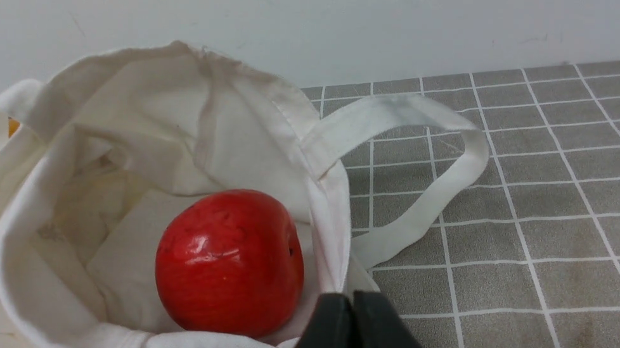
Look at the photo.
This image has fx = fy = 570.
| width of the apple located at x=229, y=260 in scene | 3.1 inches |
